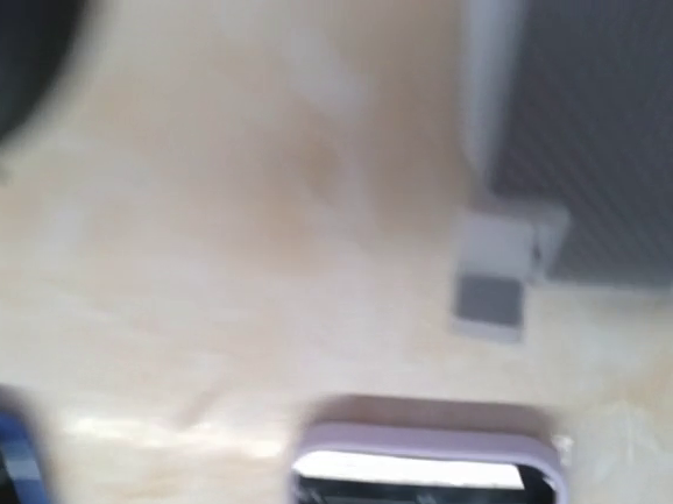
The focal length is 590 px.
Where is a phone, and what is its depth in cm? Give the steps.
Pixel: (376, 491)
Opposite edges: (290, 491), (566, 491)
Apparent span = 566 - 290 = 276 px
True span: about 7.8 cm
Distance = focal length * true span / apparent span = 590 * 7.8 / 276 = 16.7 cm
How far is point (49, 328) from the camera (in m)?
0.178
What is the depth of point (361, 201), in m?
0.146
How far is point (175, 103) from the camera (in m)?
0.150
